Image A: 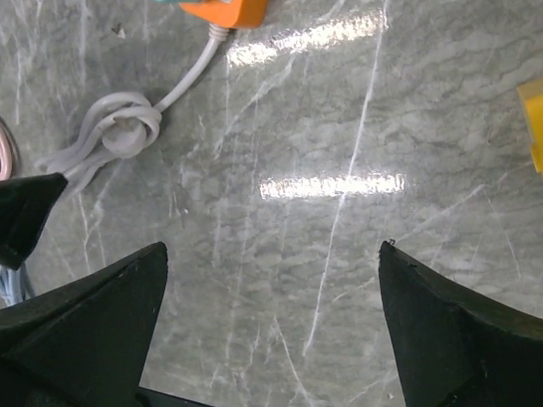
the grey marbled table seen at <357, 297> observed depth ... 314 mm
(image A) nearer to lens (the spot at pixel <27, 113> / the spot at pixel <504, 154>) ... the spot at pixel <504, 154>
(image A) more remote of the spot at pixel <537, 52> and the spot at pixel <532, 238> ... the spot at pixel <532, 238>
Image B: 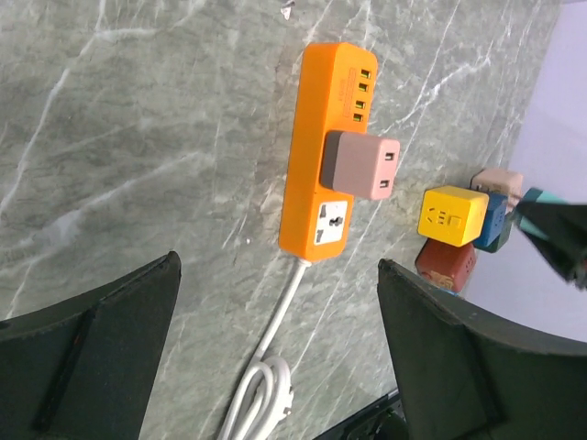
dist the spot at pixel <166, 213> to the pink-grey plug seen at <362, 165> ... 126 mm
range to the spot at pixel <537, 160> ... 658 mm
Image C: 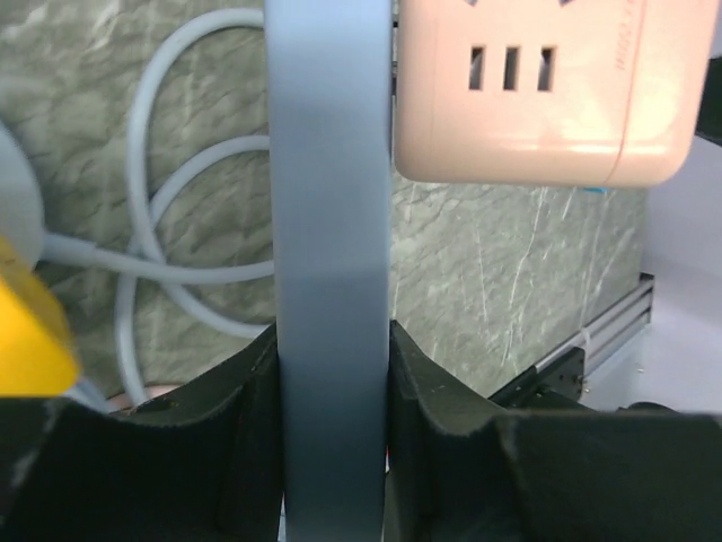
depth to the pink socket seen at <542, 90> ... 80 mm
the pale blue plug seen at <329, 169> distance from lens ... 95 mm
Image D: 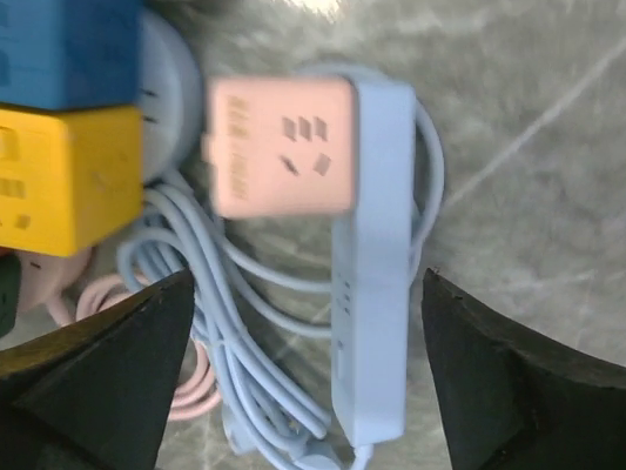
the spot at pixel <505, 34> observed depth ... 218 mm
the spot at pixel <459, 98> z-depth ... 231 mm
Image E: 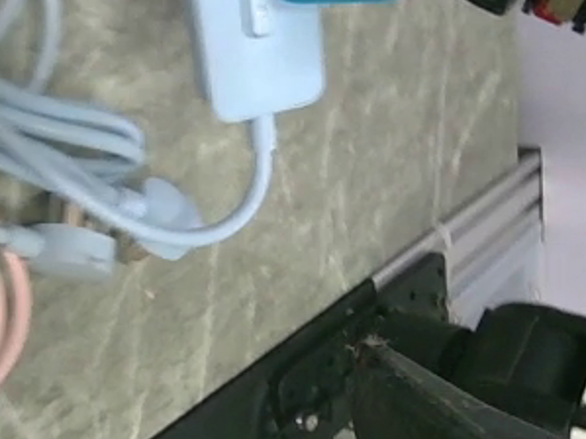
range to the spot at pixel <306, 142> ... 457 mm
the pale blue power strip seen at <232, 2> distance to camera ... 261 mm
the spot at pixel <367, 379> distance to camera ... 141 mm
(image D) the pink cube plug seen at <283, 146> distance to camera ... 182 mm
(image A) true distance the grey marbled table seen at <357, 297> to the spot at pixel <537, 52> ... 206 mm
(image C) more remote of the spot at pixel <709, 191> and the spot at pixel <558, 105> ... the spot at pixel <709, 191>
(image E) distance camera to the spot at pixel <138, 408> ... 374 mm
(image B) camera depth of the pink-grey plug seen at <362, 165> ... 231 mm
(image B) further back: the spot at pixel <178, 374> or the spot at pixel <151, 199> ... the spot at pixel <178, 374>
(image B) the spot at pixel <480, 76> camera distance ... 470 mm
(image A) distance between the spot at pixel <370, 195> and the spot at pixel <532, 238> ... 105 mm
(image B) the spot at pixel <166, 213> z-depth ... 217 mm
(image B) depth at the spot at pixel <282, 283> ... 312 mm
